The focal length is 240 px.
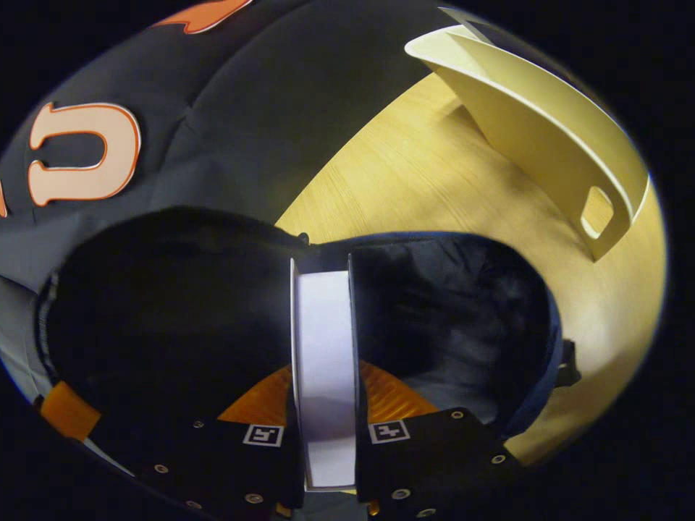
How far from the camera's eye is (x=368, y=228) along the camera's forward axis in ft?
1.223

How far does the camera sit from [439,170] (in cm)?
29.8

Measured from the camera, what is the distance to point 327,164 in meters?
0.475

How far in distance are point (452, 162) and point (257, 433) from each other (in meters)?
0.374

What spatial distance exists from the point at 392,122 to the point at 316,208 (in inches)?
10.19

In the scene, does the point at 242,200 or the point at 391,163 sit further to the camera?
the point at 242,200

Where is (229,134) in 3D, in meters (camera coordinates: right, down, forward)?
(-0.191, -0.248, 0.303)

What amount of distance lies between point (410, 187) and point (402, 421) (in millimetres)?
336

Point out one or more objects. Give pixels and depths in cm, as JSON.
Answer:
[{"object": "wooden bench", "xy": [431, 181], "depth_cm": 30.5}, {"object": "white-edged book", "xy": [323, 362], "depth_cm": 11.8}, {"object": "blue schoolbag", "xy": [504, 318], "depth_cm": 20.0}]

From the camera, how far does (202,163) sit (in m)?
0.326

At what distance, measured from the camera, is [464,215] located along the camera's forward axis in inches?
10.53

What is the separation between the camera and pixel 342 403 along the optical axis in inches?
4.15

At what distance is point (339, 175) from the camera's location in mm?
445

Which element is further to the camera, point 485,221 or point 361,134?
point 361,134

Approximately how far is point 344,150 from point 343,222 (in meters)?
0.192

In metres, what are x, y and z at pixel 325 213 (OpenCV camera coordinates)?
(-0.043, -0.106, 0.454)

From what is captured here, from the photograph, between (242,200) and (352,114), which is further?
(242,200)

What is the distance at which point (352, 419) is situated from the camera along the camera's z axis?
0.100 meters
